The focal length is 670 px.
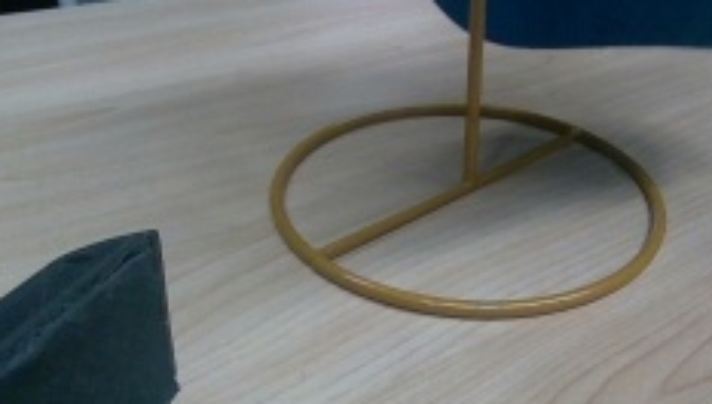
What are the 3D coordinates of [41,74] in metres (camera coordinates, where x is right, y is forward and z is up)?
(-0.176, 0.399, 0.071)

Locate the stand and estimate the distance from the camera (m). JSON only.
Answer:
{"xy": [472, 218], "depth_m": 0.260}

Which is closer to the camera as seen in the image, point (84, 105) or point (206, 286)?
point (206, 286)

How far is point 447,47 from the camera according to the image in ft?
1.41

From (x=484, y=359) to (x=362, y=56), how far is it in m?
0.26

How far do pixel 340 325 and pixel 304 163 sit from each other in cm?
10.8

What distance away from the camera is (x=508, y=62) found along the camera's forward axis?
0.41 metres

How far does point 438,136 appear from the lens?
321mm

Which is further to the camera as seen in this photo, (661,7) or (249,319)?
(661,7)

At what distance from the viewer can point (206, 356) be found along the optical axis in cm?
20.0

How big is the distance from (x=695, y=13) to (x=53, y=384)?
0.861 feet

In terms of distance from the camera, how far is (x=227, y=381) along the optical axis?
192 mm

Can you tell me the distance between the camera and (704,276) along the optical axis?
0.22m

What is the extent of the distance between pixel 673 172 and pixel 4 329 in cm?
28.2

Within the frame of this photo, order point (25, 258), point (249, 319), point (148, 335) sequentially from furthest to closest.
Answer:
point (25, 258)
point (249, 319)
point (148, 335)

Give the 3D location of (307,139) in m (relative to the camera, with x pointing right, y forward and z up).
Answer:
(-0.022, 0.312, 0.028)

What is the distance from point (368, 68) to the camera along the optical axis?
40.0 cm

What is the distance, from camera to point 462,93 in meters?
0.37
